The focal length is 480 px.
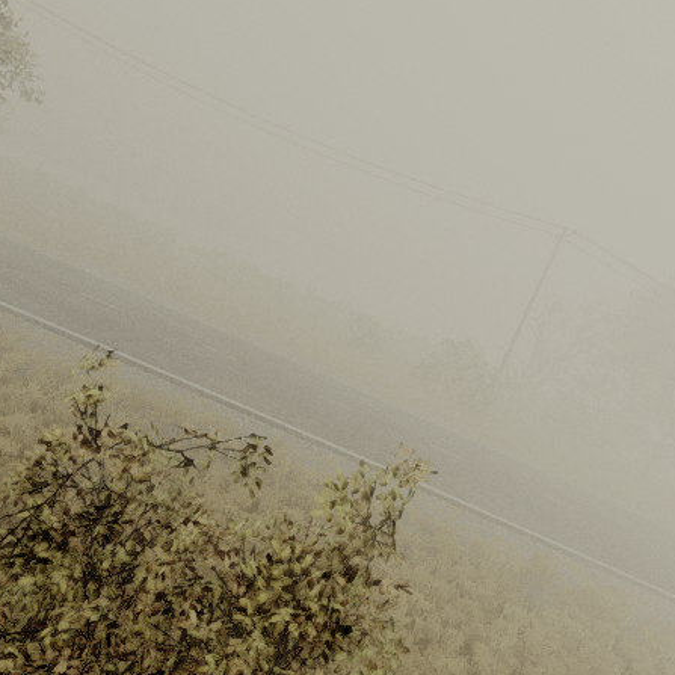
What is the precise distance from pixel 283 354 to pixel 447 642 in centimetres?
1622

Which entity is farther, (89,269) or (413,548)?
(89,269)

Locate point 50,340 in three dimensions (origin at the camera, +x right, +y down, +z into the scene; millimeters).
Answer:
(-8713, 17, 15520)

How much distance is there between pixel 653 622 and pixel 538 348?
16477mm

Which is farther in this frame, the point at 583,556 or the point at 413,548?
the point at 583,556

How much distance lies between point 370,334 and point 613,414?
16949 mm

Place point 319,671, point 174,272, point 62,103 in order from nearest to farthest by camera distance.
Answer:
point 319,671
point 174,272
point 62,103

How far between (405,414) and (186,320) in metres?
10.8

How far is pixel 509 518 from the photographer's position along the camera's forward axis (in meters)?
16.4

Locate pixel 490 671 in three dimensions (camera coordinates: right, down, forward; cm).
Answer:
(306, 657, 989)

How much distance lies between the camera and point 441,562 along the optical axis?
11912mm

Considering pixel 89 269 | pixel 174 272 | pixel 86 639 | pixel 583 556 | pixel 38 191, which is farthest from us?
pixel 38 191

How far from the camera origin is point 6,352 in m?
13.7

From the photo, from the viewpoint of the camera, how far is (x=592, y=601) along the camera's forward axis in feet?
45.1

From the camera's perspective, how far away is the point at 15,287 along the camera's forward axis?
17685mm

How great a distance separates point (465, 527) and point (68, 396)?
13.4m

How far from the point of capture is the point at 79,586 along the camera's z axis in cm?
435

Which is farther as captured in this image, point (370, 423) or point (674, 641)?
point (370, 423)

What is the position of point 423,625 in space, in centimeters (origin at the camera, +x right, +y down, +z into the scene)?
(179, 581, 1016)
